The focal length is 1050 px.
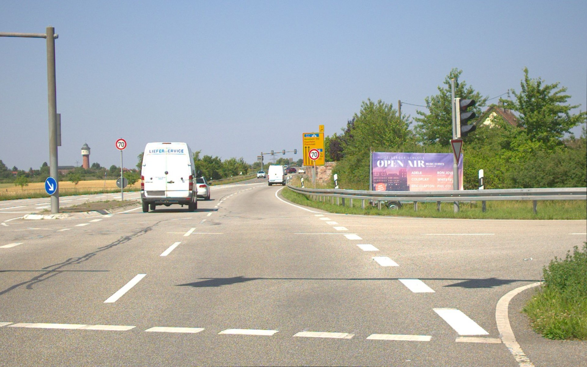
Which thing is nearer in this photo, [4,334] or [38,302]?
[4,334]

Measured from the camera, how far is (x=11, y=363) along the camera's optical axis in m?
8.02

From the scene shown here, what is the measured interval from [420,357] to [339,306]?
9.00 ft

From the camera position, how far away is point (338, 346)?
8.68 m

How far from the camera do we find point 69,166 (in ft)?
117

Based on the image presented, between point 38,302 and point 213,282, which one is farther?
point 213,282

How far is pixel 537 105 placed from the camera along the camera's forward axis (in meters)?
47.9

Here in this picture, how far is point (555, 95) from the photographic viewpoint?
4785 cm

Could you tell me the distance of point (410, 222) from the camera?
26.8 meters

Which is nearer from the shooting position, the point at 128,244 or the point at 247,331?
the point at 247,331

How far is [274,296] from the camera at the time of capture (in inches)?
471

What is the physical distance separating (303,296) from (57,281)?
12.3ft

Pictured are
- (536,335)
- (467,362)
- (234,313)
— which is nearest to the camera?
(467,362)

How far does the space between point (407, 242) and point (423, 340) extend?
10989 millimetres

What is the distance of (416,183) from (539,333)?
95.7ft

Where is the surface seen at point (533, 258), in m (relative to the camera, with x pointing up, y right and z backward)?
(-1.22, 3.79, -16.42)

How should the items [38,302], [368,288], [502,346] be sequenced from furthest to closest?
1. [368,288]
2. [38,302]
3. [502,346]

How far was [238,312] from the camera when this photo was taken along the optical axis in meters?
10.7

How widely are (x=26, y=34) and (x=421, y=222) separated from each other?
54.0 feet

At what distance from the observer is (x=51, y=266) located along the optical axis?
15.8m

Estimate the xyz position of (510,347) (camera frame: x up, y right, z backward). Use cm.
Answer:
(-136, 180, -859)

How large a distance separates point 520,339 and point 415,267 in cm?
614

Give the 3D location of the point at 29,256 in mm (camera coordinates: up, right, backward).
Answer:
(-1301, -4468, -17879)
